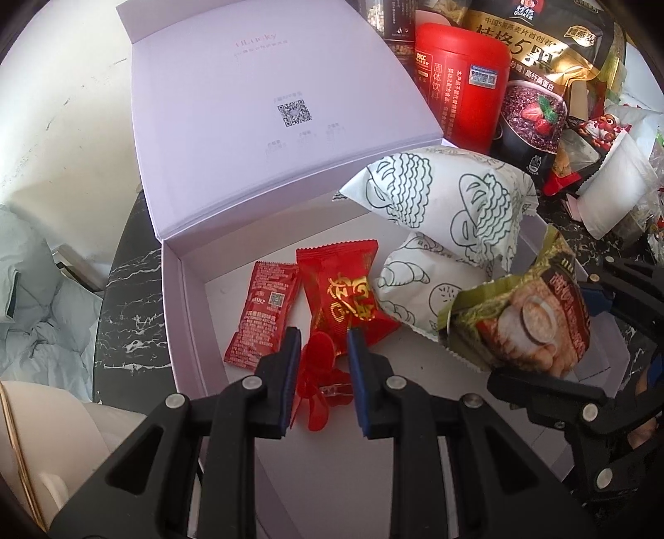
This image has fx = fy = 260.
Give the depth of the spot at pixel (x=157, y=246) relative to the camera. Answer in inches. 9
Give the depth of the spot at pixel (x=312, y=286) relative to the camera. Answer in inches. 6
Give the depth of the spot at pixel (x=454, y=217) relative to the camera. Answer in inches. 4
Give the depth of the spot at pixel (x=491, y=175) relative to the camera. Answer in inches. 3
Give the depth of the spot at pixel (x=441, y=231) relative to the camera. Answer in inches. 4
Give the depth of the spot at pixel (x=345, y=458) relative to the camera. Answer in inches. 4
